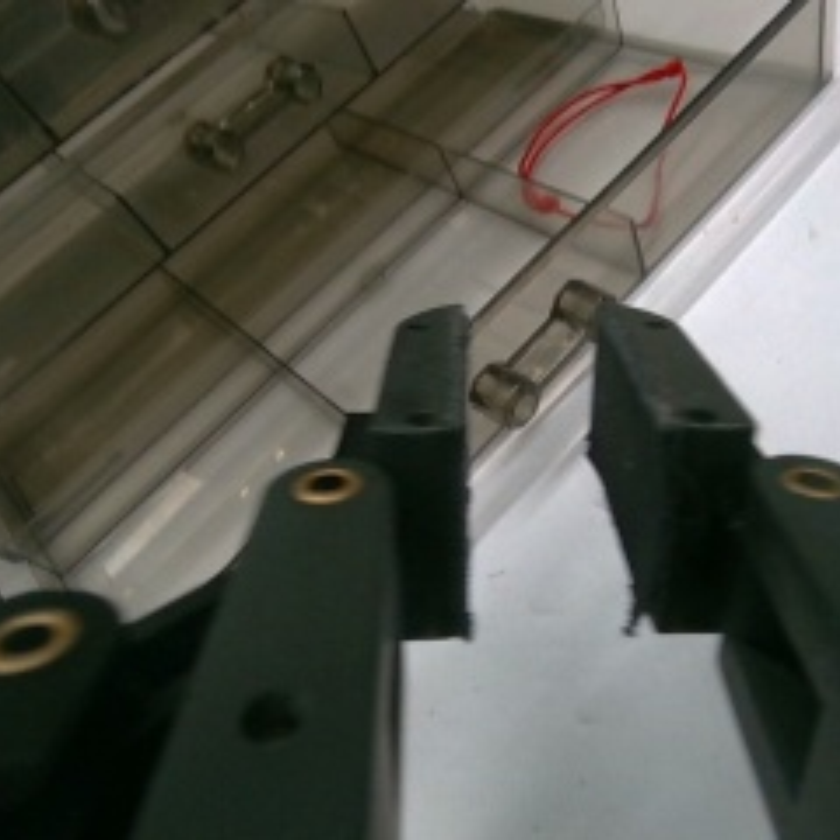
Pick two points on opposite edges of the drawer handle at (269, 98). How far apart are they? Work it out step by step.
Actual size ~ 3.6 cm
Edge pixels: (197, 160), (313, 63)
Size in the image = sqrt((313 - 197)**2 + (160 - 63)**2) = 151 px
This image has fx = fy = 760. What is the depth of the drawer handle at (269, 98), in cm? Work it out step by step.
Distance from the camera = focal length * actual size / size in the image = 760 * 3.6 / 151 = 18.1 cm
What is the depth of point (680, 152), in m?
0.165
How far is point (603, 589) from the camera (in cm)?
13.8
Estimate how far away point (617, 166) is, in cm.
20.3
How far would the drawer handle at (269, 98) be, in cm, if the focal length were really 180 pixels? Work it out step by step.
Distance from the camera = focal length * actual size / size in the image = 180 * 3.6 / 151 = 4.3 cm
